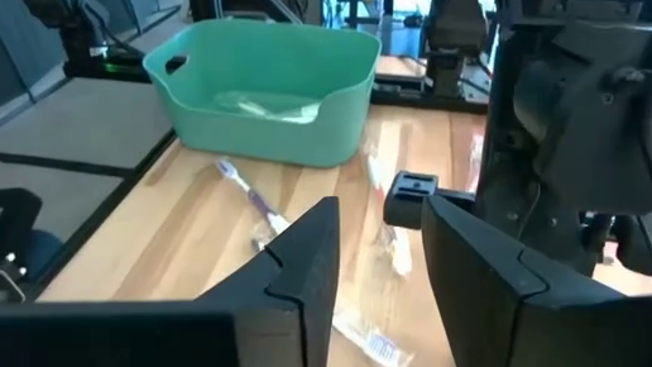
<question>how much do we shift the wrist sideways to center the fingers on the toothbrush located at column 258, row 200
Answer in inches. A rough figure will do.</question>
<answer>5 in left</answer>
<question>Along the tool's pointing axis, how far past the tip is the toothbrush located at column 258, row 200 (inches)? A rough figure will do.</question>
<answer>12 in</answer>
